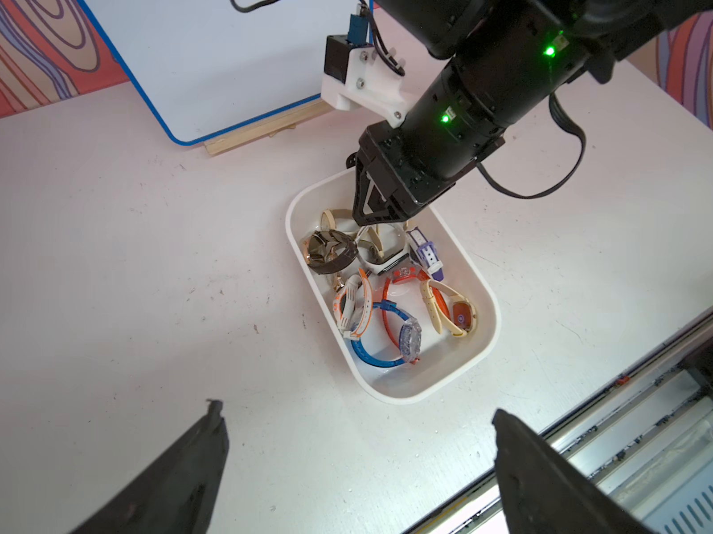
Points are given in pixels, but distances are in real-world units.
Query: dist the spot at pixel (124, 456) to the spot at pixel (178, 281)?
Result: approx. 0.176 m
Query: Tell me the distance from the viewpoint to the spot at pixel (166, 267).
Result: approx. 0.375 m
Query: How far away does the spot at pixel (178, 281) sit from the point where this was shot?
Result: approx. 0.369 m
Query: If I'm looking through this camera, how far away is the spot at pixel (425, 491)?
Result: approx. 0.299 m
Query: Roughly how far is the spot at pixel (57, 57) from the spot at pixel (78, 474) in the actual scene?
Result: approx. 0.540 m
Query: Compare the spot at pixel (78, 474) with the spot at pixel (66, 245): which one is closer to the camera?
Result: the spot at pixel (78, 474)
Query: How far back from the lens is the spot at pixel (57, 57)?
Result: approx. 0.445 m
